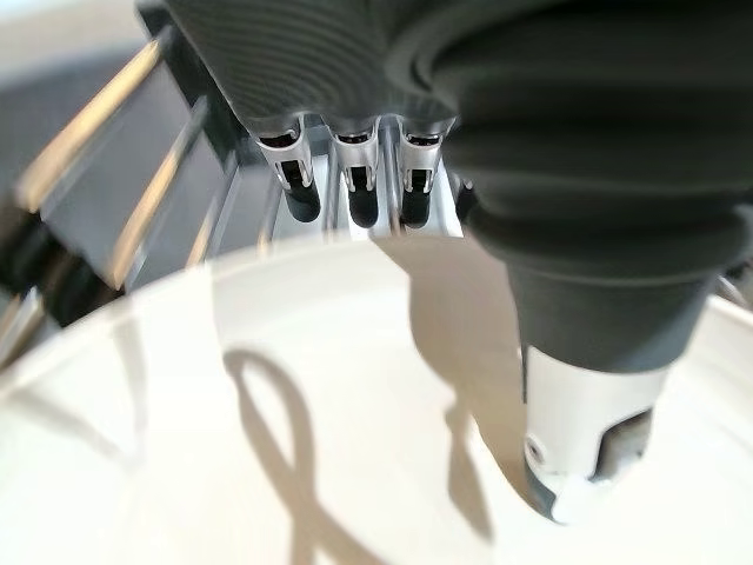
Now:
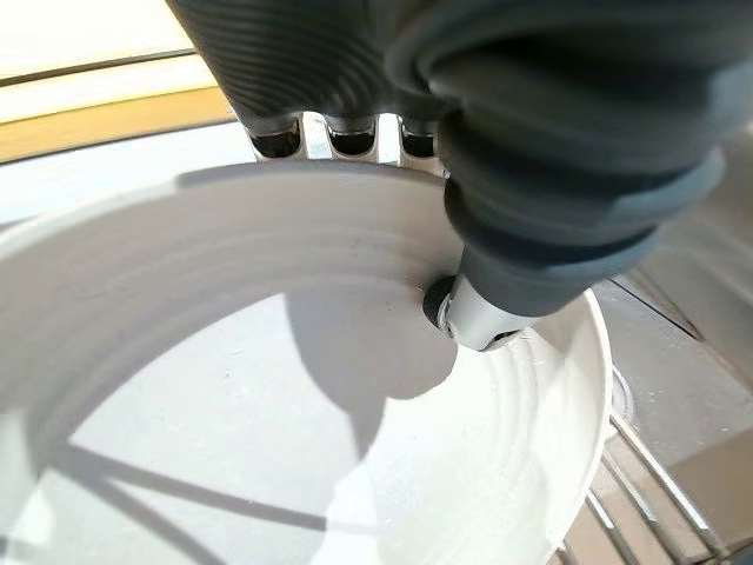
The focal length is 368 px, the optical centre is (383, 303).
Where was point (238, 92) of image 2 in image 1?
on the gripper
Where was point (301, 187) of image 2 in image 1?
moved
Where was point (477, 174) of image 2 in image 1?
on the gripper
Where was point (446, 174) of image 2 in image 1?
moved
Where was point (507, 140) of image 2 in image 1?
on the gripper
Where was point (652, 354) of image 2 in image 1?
out of view
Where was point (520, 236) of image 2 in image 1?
on the gripper
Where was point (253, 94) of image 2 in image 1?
on the gripper
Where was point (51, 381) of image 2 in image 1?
out of view
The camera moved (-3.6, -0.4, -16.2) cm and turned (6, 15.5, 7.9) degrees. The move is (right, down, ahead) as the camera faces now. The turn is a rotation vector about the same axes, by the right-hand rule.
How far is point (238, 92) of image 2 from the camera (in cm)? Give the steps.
Match in image 1: it moves with the camera, so can't triangulate
Depth ≈ 7.2 cm
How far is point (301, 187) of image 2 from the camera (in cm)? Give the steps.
Match in image 1: it moved, so can't triangulate
Depth ≈ 8.1 cm
